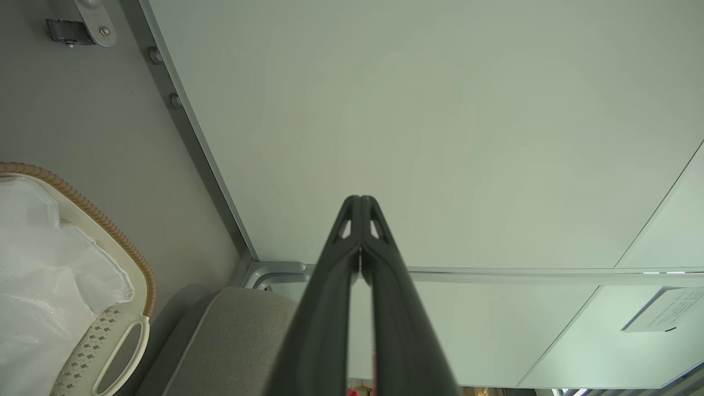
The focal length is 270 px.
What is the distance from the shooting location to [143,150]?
21.92 inches

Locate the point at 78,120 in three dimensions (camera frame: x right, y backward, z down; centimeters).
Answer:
(-46.0, -42.9, -11.6)

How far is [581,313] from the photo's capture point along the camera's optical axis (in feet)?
2.88

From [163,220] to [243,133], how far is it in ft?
0.90

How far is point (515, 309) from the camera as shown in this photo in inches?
36.31

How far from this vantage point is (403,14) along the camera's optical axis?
451 mm

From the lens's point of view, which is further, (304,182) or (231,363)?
(304,182)

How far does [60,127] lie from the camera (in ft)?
1.32

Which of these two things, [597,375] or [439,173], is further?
[597,375]

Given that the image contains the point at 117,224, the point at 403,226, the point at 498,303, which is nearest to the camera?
the point at 117,224

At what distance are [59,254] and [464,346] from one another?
127.2cm

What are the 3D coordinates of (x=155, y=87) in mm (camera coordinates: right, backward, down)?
(-443, -590, -229)

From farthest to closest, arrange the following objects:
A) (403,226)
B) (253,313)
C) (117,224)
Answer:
(403,226) → (253,313) → (117,224)

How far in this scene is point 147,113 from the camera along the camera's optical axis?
56.6 cm

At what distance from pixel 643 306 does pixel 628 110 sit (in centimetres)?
77.9

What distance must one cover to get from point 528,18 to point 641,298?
3.240 ft

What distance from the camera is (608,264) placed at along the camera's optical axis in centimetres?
73.9

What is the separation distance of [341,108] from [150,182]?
0.45 m

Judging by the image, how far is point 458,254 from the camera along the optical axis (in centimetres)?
78.7

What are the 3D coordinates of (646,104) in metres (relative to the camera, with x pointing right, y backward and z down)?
(0.550, -0.475, -0.160)

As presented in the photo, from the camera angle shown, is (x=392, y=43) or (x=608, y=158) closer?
(x=392, y=43)

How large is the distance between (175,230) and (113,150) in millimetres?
230

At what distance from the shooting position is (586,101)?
48.9cm
